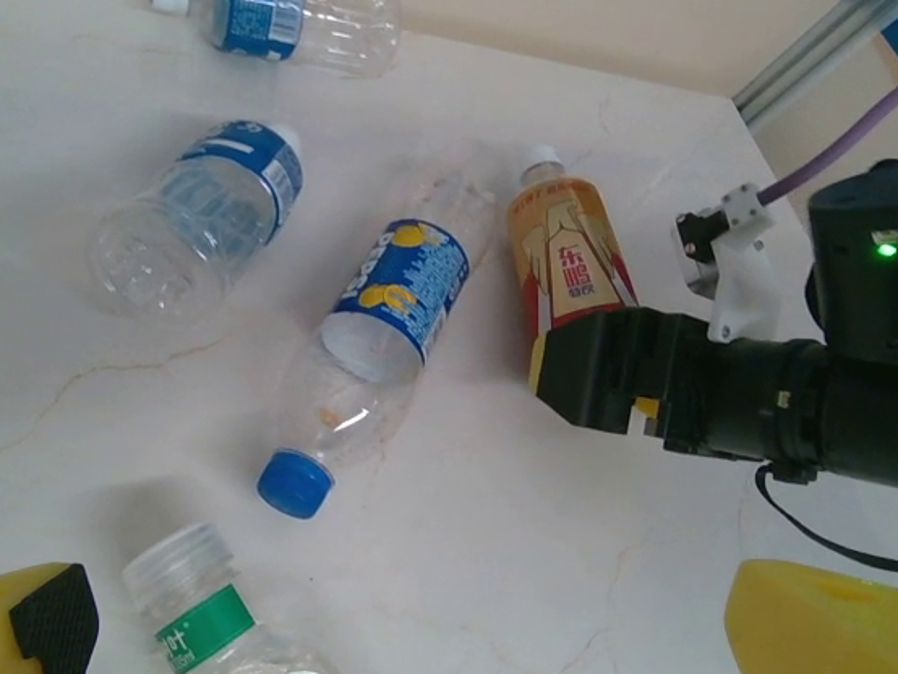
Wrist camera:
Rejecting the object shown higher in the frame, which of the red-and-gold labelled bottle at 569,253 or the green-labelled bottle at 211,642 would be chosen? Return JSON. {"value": "the green-labelled bottle"}
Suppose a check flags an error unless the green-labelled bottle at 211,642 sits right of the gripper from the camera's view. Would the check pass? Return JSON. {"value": "no"}
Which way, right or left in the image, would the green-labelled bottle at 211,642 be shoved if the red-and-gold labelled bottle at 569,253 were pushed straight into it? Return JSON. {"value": "left"}
